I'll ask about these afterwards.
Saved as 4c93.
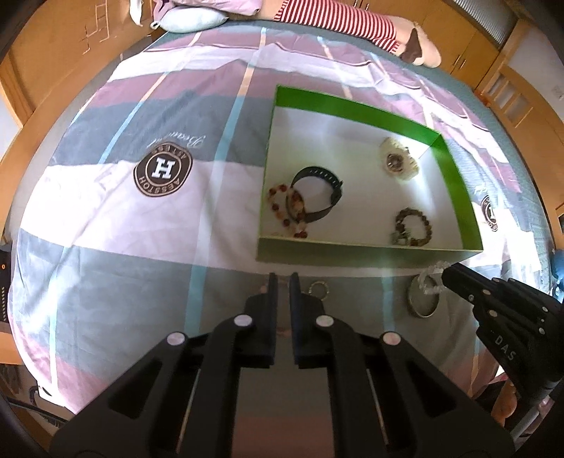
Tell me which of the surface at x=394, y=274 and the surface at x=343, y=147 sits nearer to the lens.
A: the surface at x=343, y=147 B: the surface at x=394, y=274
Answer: B
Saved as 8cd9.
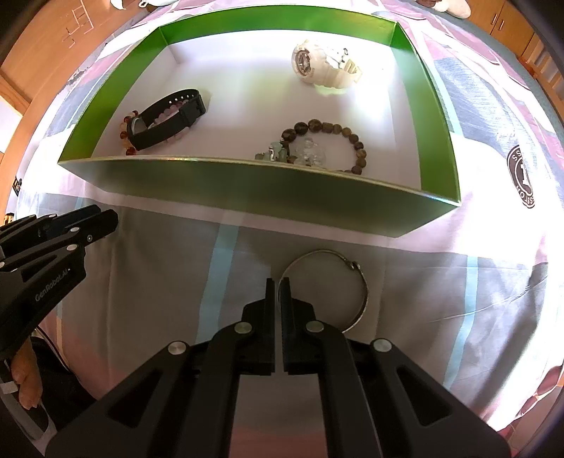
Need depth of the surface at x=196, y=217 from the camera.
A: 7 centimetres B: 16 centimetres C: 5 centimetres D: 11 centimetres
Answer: B
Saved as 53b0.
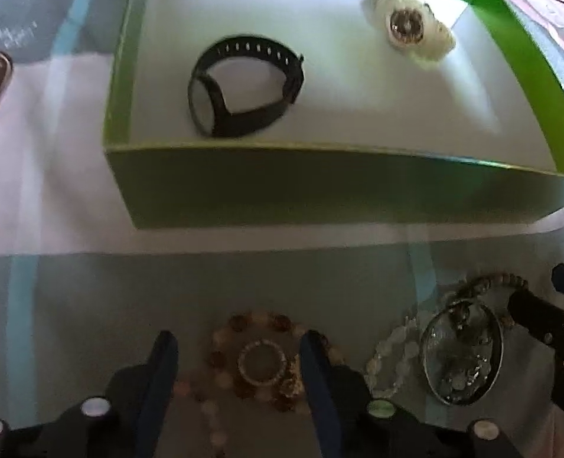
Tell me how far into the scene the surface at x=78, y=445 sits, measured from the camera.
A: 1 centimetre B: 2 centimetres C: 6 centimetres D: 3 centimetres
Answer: C
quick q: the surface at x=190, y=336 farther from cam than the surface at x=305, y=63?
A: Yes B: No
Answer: B
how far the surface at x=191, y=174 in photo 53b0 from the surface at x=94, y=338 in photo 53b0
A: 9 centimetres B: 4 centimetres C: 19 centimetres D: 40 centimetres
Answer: A
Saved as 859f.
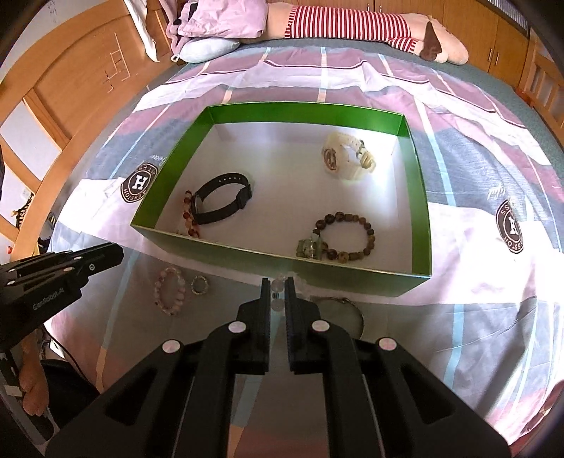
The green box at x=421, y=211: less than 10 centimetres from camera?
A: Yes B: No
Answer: B
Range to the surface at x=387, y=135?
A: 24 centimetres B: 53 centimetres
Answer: A
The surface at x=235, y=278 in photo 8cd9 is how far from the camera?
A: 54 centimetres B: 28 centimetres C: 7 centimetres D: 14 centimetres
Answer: D
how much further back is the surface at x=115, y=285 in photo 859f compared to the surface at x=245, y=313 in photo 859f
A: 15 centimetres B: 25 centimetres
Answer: A
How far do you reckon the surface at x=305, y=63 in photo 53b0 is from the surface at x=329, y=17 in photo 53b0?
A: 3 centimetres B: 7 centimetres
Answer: B
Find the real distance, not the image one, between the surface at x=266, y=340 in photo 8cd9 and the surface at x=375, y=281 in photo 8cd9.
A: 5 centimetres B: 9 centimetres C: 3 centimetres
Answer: B
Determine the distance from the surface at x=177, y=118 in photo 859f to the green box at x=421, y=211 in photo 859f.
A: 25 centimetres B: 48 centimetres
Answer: B
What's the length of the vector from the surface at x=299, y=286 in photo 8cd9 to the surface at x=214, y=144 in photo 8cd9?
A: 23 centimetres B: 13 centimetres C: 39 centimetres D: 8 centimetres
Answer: B
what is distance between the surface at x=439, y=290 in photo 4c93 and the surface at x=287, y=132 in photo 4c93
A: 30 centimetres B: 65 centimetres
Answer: A
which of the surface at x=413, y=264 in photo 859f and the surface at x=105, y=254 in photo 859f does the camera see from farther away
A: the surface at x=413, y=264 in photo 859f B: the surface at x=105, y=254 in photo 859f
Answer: A
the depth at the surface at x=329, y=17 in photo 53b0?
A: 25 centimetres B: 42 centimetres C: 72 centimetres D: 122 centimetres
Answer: A
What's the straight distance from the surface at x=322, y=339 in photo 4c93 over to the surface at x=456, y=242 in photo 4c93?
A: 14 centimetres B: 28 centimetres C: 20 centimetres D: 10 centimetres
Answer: B
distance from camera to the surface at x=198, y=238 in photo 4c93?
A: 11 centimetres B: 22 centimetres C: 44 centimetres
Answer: B
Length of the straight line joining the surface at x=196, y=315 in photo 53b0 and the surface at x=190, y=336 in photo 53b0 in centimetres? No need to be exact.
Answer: 1 centimetre
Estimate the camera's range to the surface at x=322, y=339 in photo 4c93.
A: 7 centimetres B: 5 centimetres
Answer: A
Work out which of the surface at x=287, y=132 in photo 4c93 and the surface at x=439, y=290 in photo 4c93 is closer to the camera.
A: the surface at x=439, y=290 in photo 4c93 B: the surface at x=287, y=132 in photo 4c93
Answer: A
